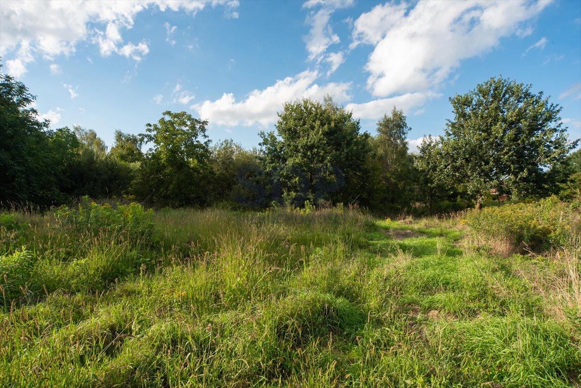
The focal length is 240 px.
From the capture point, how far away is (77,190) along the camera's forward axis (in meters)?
16.7

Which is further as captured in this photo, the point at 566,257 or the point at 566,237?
the point at 566,237

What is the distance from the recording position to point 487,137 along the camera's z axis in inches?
540

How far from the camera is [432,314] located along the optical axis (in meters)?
3.32

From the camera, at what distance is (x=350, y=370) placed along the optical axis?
2.27 metres

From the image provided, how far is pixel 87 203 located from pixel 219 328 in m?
6.11

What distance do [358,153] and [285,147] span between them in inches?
214

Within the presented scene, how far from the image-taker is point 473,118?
14.2 metres

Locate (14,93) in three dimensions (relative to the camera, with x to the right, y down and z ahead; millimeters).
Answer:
(-16597, -6039, 14305)

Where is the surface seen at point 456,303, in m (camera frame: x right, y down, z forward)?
(2.43, 1.59, 3.46)

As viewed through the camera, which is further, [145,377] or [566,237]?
[566,237]

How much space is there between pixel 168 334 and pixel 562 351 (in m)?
3.91

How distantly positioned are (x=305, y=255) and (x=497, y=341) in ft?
11.3

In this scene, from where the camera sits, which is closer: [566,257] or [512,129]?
[566,257]

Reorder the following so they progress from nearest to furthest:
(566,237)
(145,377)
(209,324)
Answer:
(145,377) < (209,324) < (566,237)

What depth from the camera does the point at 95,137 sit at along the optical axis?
4178 centimetres

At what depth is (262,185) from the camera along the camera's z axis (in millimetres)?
18828

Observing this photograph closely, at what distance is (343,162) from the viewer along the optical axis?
17.0 m

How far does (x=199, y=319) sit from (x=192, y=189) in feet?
59.5

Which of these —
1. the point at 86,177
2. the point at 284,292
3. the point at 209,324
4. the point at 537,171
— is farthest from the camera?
the point at 86,177

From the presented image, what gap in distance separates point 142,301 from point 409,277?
427 centimetres

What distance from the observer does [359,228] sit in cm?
936

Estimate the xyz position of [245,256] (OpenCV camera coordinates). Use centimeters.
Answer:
(-79, 110, 417)
